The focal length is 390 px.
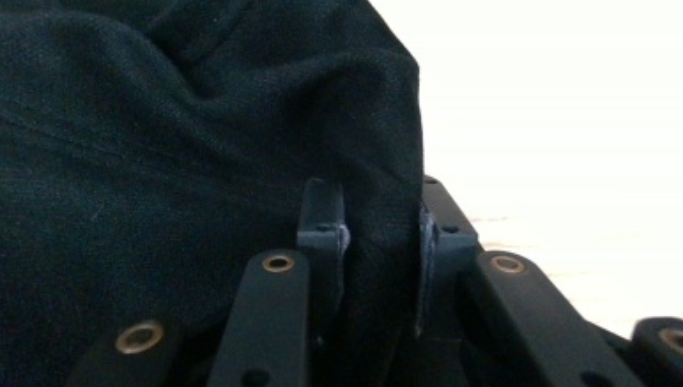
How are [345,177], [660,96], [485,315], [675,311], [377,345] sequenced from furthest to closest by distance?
[660,96], [675,311], [345,177], [377,345], [485,315]

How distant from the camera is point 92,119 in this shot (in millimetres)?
138

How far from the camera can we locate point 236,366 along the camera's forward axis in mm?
51

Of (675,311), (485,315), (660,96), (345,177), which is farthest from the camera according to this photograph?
(660,96)

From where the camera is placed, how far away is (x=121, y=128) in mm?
139

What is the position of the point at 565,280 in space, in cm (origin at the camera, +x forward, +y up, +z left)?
(13.3, -3.0, -7.7)

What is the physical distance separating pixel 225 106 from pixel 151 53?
0.038m

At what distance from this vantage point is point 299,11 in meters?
0.141

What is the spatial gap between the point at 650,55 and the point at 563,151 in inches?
2.27

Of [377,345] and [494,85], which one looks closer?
[377,345]

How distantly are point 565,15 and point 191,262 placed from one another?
7.12 inches

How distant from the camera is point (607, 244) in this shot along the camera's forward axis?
0.144 metres

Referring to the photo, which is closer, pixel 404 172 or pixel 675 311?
pixel 404 172

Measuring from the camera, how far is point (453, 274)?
82mm

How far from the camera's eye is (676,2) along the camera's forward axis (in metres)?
0.164

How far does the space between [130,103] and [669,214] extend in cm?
20.4

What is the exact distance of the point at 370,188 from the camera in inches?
3.77

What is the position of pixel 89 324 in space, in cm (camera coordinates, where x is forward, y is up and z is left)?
(12.5, -4.3, 8.3)

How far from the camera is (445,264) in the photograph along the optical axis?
0.081 metres

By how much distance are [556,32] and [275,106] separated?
4.89 inches

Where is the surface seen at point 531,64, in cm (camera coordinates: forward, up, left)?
(16.0, 5.4, -7.9)

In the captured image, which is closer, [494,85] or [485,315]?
[485,315]

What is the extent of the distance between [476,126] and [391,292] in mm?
93
